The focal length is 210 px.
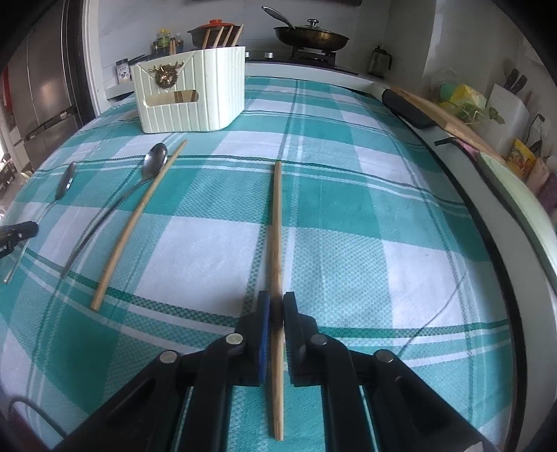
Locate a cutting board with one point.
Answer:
[441,111]

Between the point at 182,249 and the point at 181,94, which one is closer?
the point at 182,249

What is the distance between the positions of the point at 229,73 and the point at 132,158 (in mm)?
178

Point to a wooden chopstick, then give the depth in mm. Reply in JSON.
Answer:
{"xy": [277, 222], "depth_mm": 167}

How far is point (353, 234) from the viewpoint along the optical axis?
16.7 centimetres

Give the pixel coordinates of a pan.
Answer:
(309, 34)

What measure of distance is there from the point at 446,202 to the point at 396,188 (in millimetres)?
87

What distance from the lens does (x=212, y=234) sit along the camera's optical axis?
0.159 metres

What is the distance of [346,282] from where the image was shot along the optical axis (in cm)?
14.1

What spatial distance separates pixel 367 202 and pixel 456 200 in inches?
6.94

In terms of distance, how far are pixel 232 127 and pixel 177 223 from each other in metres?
0.194

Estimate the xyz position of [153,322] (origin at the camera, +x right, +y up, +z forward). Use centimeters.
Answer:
(-7.7, -5.2, 11.4)

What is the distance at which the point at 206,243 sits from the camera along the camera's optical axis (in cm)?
15.3

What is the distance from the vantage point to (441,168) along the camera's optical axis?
0.274 m

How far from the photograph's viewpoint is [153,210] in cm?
17.2

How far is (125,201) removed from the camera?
177mm

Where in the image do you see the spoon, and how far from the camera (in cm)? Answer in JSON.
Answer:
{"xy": [155, 161], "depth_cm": 19.8}

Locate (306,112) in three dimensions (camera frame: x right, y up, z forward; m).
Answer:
(0.059, 0.235, 0.341)

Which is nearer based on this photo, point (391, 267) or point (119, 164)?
point (391, 267)

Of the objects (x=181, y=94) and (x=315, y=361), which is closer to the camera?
(x=315, y=361)

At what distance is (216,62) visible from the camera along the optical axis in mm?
191
